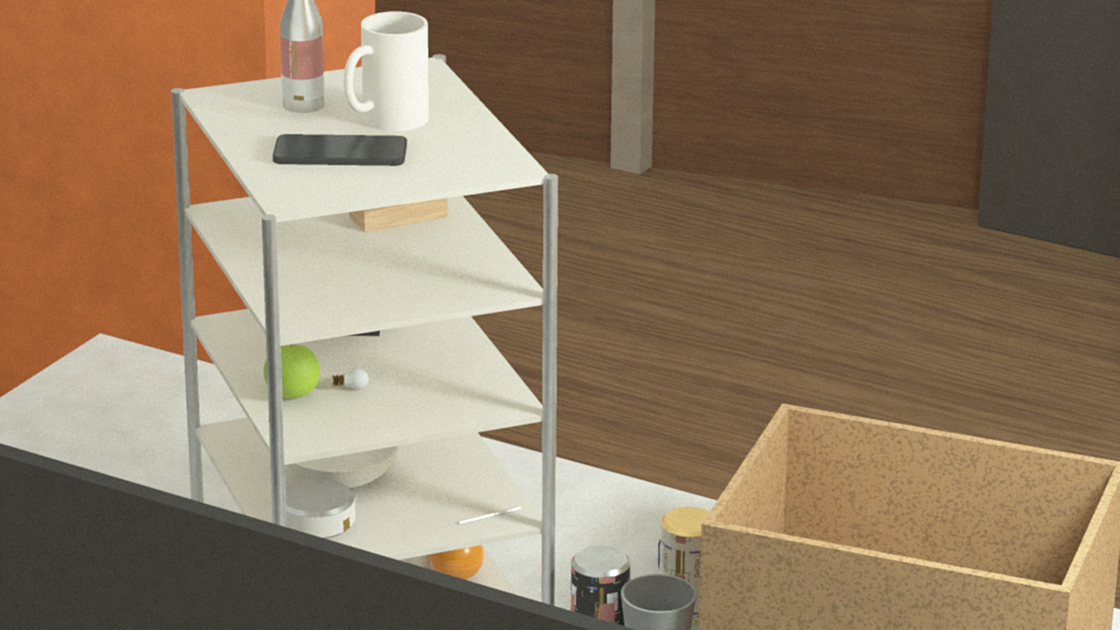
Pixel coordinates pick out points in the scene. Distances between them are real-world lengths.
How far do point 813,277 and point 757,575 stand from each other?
9.652 feet

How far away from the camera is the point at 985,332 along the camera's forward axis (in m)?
6.199

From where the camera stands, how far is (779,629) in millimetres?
3523

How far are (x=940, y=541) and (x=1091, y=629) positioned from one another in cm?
24.1

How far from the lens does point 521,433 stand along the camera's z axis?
5.817m

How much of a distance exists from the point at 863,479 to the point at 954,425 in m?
2.139

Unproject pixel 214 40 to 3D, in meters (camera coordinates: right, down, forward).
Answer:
(-0.481, -0.383, 4.559)

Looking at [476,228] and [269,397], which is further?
[476,228]

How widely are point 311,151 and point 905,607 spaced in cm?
79.5

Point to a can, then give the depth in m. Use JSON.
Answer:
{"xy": [319, 507], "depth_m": 3.604}

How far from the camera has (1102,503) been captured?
3.549 metres

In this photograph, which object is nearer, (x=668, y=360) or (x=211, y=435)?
(x=211, y=435)

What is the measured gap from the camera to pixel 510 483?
3728mm

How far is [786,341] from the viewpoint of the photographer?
6.156 m

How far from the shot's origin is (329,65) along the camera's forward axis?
467.9 centimetres

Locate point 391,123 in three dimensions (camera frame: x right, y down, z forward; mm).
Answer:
(-183, -208, 3557)

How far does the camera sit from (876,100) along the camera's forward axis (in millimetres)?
6677
